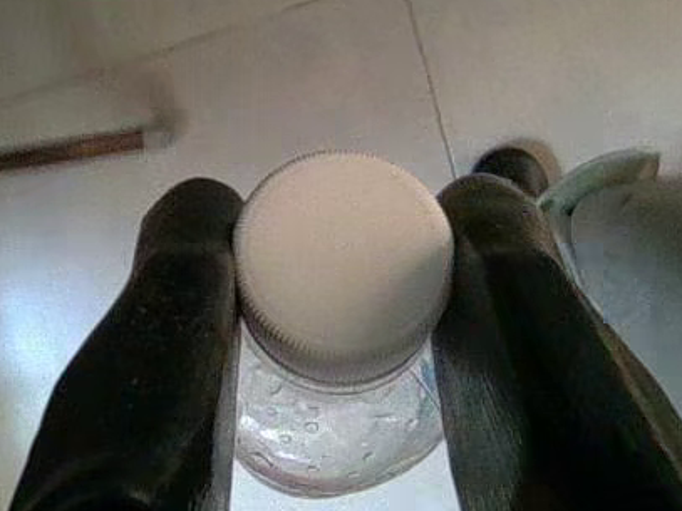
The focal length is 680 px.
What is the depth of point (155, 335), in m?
0.065
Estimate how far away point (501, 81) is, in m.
0.618
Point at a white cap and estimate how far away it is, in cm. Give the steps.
Location: (342, 240)
Edges: (343, 153), (343, 384)
Size in the image = 384 − 153 = 231 px
Real size ≈ 2.9 cm
Distance = focal length × real size ÷ size in the image = 680 × 2.9 ÷ 231 = 8.5 cm
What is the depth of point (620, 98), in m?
0.601
